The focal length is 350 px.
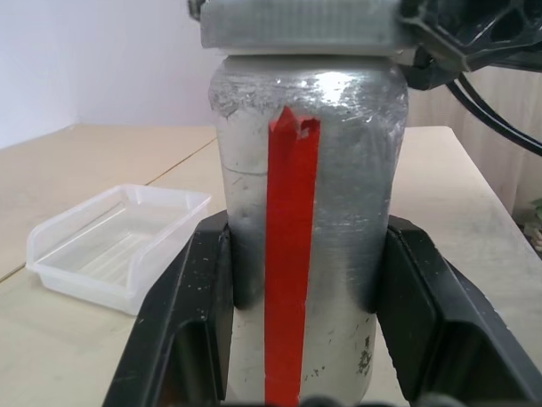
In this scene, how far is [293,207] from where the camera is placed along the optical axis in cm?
6.7

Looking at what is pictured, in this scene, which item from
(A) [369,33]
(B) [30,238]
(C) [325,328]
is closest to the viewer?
(A) [369,33]

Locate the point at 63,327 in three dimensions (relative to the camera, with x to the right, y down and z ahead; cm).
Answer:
(-12.9, 7.7, 21.5)

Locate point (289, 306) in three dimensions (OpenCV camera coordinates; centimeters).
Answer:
(0.4, 2.2, 7.6)

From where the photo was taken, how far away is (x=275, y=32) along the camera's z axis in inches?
2.36

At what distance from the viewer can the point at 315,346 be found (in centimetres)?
8.4

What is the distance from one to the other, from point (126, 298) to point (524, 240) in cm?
29.4

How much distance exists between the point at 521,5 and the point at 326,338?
80 mm

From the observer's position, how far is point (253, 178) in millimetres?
71

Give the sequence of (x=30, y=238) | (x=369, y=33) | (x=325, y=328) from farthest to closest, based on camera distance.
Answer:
1. (x=30, y=238)
2. (x=325, y=328)
3. (x=369, y=33)

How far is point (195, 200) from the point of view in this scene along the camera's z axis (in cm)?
29.7

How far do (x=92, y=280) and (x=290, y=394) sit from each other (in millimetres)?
187

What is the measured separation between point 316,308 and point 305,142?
0.038 m

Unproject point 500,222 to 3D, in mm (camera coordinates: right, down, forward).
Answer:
(197, 16, 301)

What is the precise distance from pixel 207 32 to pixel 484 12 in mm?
54

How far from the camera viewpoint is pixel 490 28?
6.7 centimetres

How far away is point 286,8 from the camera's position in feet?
0.191

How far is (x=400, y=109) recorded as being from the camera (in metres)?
0.069

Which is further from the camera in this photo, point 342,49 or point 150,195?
point 150,195

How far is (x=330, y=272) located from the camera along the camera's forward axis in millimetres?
75

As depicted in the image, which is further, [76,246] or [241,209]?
[76,246]

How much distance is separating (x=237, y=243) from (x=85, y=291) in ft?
0.650

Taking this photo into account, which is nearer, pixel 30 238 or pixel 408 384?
pixel 408 384
